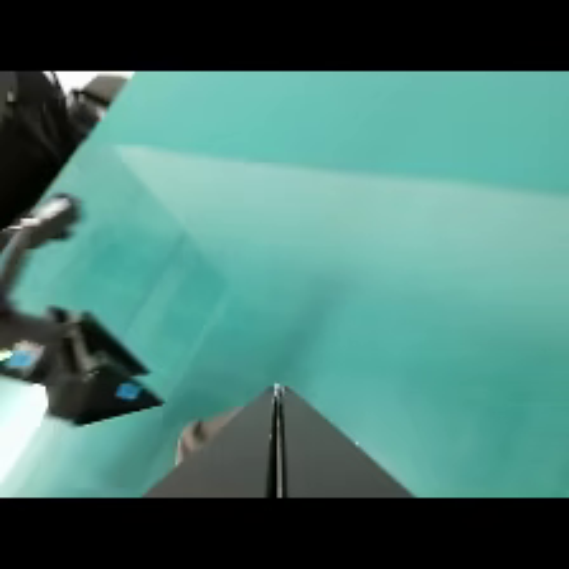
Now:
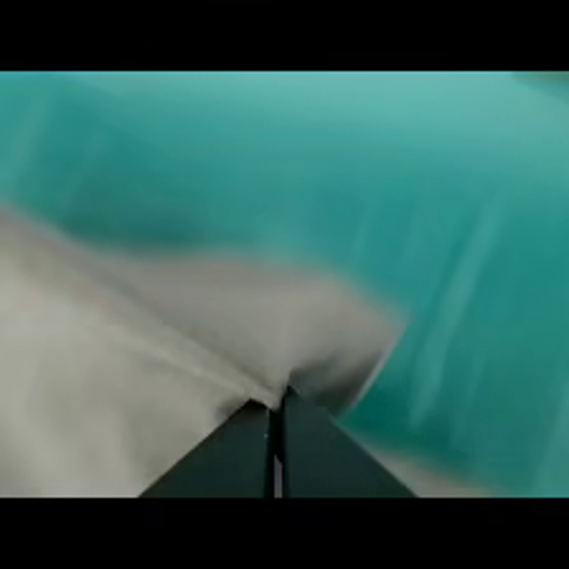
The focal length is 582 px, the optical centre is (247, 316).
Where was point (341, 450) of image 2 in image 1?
on the gripper
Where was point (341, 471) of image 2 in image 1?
on the gripper
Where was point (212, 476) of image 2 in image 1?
on the gripper
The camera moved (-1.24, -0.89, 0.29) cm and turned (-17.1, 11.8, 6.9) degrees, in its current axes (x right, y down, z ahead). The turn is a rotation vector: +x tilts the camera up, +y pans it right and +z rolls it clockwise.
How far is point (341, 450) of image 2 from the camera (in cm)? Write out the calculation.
Match in image 1: it moves with the camera, so can't triangulate
Depth ≈ 12.2 cm
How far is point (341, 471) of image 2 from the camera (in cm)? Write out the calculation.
Match in image 1: it moves with the camera, so can't triangulate
Depth ≈ 11.2 cm
